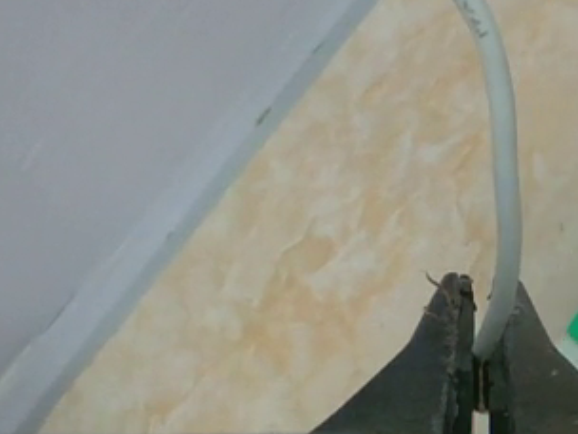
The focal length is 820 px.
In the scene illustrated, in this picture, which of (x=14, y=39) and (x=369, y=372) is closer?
(x=369, y=372)

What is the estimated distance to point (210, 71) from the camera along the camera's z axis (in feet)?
1.72

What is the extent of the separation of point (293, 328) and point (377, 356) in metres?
0.36

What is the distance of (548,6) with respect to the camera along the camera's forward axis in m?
0.44

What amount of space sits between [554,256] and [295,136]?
0.19m

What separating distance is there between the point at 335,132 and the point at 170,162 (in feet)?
0.37

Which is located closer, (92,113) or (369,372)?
(369,372)

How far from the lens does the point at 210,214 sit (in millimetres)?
529

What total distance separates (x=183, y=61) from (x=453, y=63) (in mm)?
159

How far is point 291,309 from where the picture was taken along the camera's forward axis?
1.540 feet

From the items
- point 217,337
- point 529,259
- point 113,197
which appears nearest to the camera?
point 529,259

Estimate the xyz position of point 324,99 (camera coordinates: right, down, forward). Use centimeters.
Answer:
(2.3, -7.2, 51.1)

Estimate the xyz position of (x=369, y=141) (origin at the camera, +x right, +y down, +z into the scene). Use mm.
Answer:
(48, -44, 479)

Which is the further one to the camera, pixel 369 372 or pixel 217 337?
pixel 217 337

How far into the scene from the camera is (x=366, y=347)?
0.11m

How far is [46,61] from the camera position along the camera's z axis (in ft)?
1.52

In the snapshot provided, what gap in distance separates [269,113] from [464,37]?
0.14 metres

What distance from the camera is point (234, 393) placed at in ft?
1.54

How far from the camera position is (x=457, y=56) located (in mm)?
466

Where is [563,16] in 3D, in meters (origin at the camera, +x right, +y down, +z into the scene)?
(0.151, -0.112, 0.435)

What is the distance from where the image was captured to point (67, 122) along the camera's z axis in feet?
1.61

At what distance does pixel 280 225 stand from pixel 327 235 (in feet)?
0.11

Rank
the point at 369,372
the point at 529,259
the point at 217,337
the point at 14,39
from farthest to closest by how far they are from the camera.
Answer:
the point at 217,337, the point at 14,39, the point at 529,259, the point at 369,372
